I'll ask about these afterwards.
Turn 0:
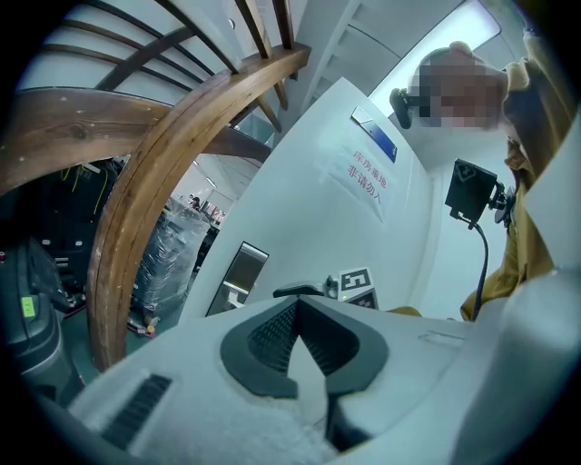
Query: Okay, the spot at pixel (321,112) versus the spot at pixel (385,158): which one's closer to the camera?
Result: The spot at pixel (321,112).
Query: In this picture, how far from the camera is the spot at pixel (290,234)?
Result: 345 mm.
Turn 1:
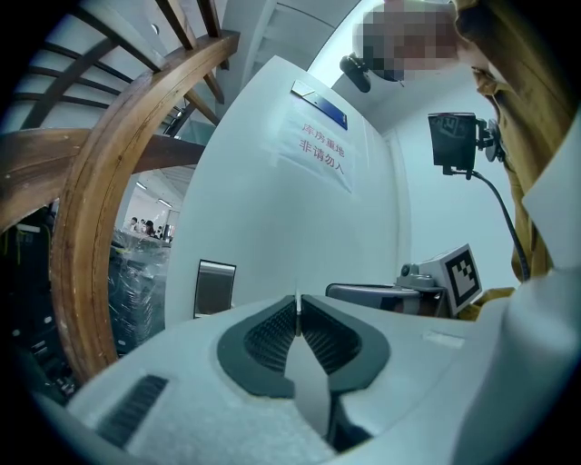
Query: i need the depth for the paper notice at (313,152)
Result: 368 mm.
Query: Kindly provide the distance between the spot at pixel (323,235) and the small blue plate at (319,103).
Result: 513 mm.
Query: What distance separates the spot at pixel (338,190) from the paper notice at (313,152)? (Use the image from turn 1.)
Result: 137 mm.
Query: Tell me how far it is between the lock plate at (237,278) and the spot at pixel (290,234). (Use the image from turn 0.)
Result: 166 mm.
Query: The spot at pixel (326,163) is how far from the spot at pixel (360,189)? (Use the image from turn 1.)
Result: 182 mm.
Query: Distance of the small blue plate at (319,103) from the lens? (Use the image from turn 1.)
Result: 417 mm.
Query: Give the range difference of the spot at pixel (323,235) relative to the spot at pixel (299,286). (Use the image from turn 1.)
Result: 52 mm.
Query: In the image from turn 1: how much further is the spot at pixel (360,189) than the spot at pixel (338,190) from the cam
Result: 70 mm.
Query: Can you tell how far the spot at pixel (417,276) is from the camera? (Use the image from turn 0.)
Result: 562 mm.
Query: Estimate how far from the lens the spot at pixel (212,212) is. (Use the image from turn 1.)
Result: 230 mm.
